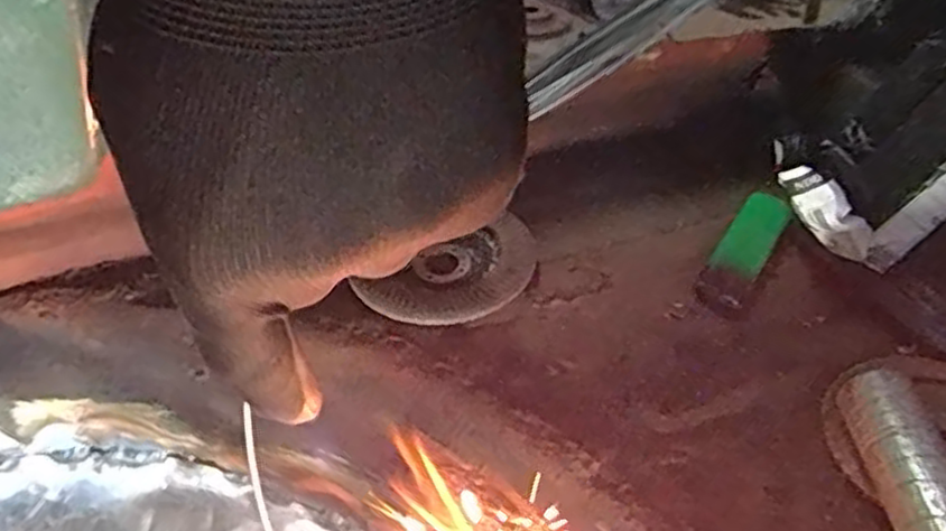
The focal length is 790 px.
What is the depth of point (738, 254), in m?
0.369
